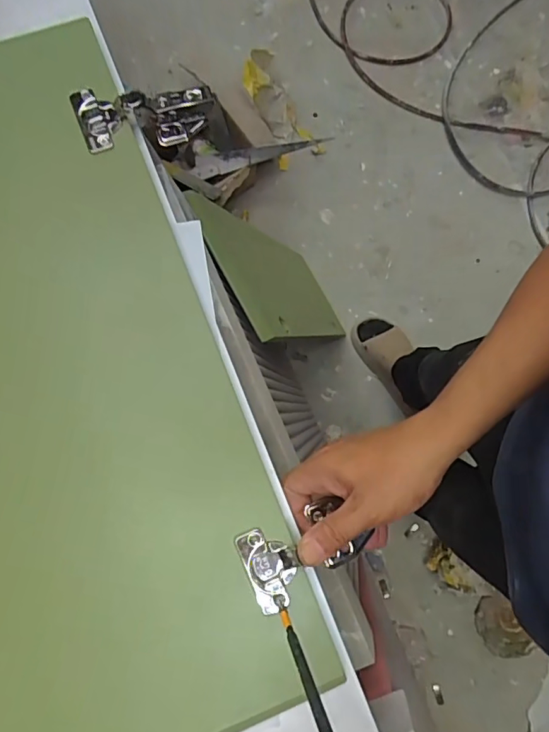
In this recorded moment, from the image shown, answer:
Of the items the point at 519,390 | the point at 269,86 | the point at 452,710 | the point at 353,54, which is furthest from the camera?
the point at 353,54

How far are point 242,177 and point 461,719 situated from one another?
1417 mm

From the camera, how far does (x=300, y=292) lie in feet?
3.430

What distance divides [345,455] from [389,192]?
1205mm

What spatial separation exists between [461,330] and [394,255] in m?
0.275

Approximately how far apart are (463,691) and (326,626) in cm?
108.0

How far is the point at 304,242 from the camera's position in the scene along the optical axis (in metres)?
1.366

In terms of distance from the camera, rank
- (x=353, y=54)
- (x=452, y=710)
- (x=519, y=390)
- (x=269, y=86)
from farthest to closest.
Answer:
(x=353, y=54) > (x=269, y=86) > (x=452, y=710) > (x=519, y=390)

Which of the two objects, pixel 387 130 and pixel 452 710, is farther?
pixel 387 130

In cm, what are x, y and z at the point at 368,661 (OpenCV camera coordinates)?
(9.5, 29.7, 50.2)

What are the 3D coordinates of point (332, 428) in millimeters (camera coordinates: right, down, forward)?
(154, 166, 1318)

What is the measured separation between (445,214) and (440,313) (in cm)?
30.0

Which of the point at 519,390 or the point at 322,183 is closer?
the point at 519,390

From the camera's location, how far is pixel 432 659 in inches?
47.00

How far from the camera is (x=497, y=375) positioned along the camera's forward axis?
35.8 centimetres

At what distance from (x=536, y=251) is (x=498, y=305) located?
0.223m

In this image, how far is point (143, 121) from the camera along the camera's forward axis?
45.3cm

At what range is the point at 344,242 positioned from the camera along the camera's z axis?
137.9 cm

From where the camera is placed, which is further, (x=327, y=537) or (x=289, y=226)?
(x=289, y=226)

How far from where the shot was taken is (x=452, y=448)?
357 millimetres

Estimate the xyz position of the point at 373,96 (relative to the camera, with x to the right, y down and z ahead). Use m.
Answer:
(0.289, -0.782, 1.451)

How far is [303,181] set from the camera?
1.378 m

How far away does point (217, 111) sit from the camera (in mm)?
1241
